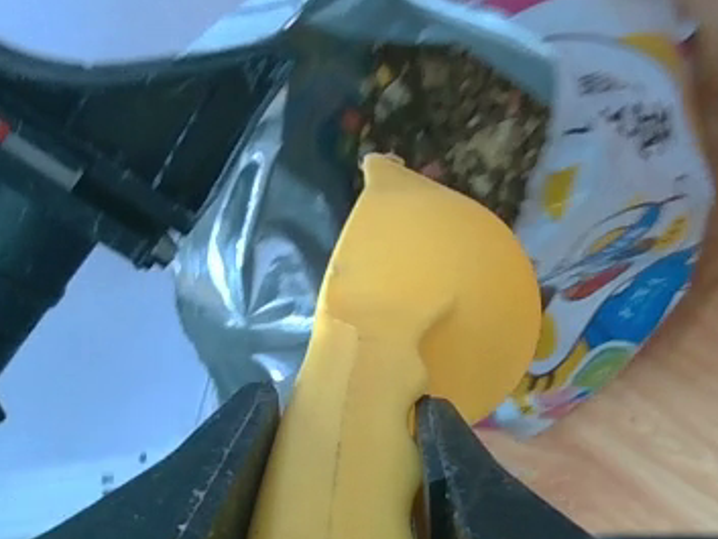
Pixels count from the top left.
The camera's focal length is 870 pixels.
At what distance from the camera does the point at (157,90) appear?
About 0.337 meters
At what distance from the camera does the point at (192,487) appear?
About 0.098 meters
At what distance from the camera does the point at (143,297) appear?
About 0.881 meters
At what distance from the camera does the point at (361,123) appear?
About 0.320 meters
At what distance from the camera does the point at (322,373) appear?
About 0.141 meters
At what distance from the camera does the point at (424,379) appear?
About 0.145 meters
